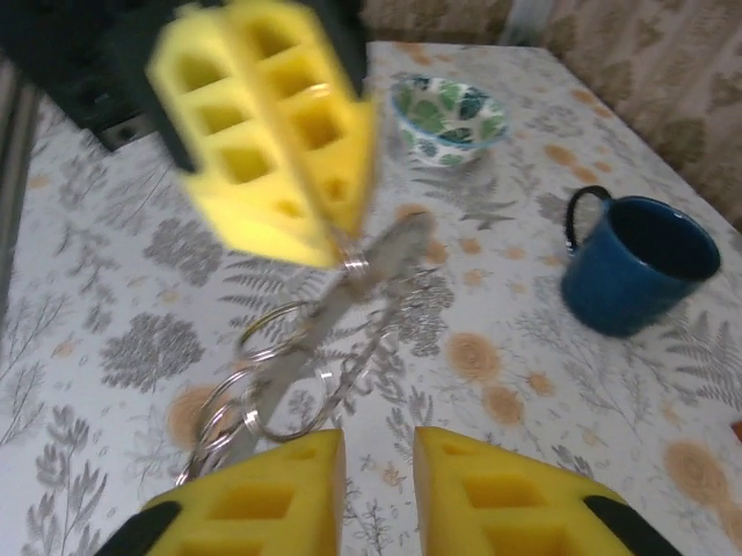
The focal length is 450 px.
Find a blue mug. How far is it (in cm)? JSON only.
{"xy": [650, 236], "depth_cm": 37.7}
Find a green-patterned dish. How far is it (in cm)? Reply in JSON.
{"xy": [452, 121], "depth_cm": 51.1}
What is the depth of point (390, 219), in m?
0.421
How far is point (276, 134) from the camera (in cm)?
10.0
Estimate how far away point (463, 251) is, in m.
0.412
